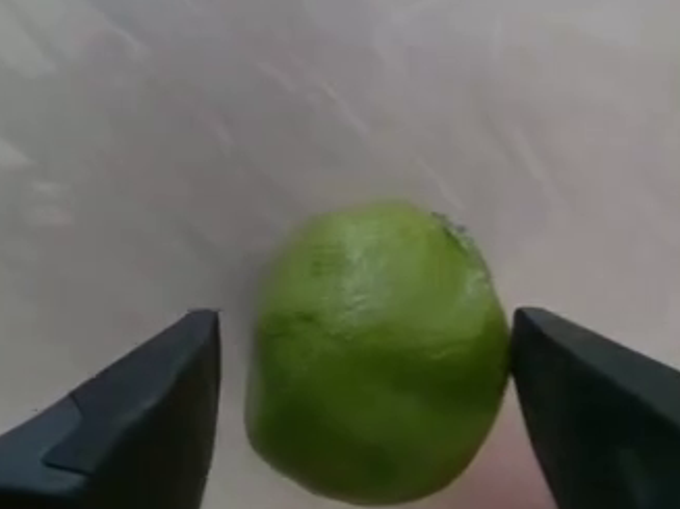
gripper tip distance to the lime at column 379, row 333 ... 5 millimeters
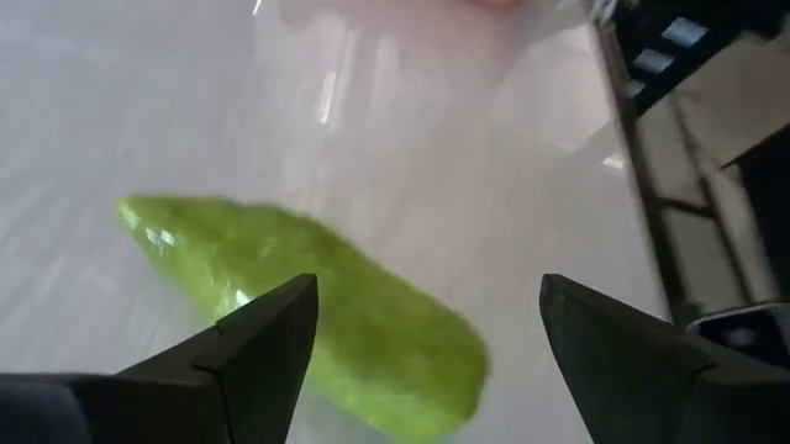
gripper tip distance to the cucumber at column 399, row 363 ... 22 millimeters
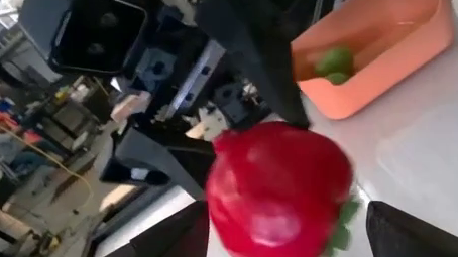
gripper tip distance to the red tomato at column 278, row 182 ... 16 millimeters
